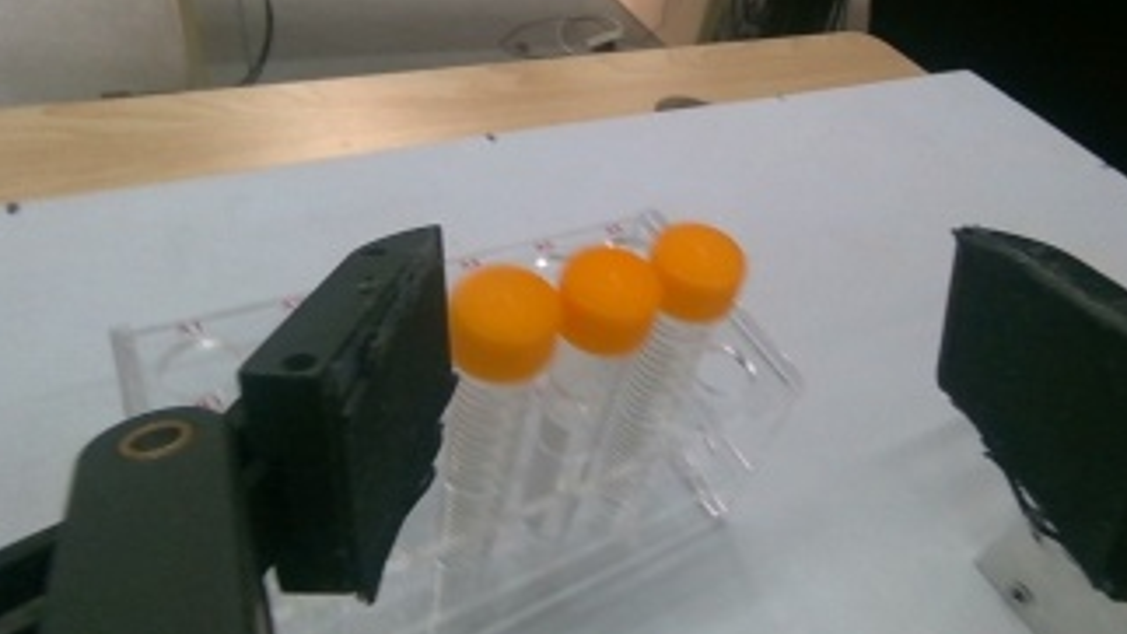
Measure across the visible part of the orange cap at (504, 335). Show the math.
True size ≈ 2.1 cm
Endpoints: (504, 267), (504, 380)
Apparent size = 380 − 267 = 113 px
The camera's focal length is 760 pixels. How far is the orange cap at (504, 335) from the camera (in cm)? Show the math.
Depth = focal length × true size / apparent size = 760 × 2.1 / 113 = 14.1 cm
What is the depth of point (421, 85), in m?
0.44
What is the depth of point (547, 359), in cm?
14.0
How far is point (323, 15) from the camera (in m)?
1.78
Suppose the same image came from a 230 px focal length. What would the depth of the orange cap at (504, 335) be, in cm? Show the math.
Depth = focal length × true size / apparent size = 230 × 2.1 / 113 = 4.3 cm
